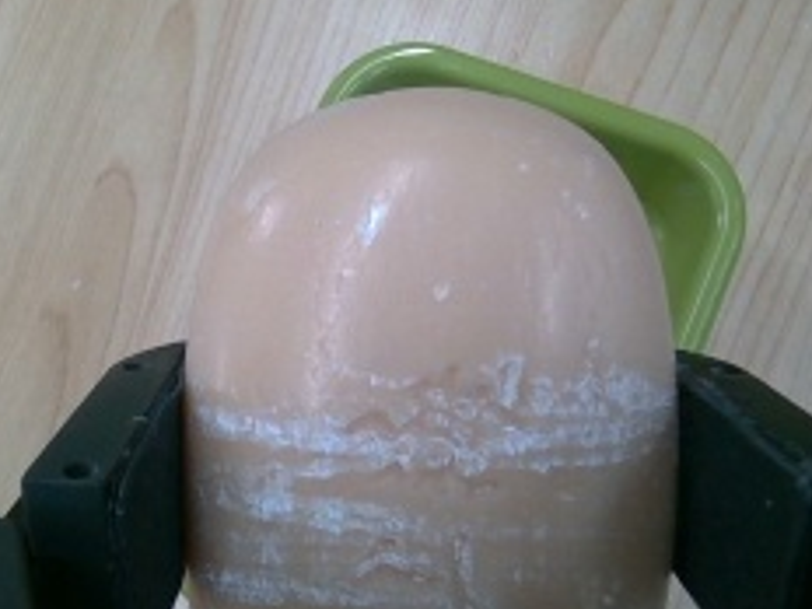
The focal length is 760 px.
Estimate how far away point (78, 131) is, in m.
0.206
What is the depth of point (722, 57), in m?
0.188
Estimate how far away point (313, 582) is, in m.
0.073
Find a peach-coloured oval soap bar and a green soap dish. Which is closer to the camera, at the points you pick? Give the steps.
Peach-coloured oval soap bar: pixel (432, 421), depth ≈ 7.0 cm
Green soap dish: pixel (680, 173), depth ≈ 15.4 cm
Comparison: 7.0 < 15.4
Closer: peach-coloured oval soap bar
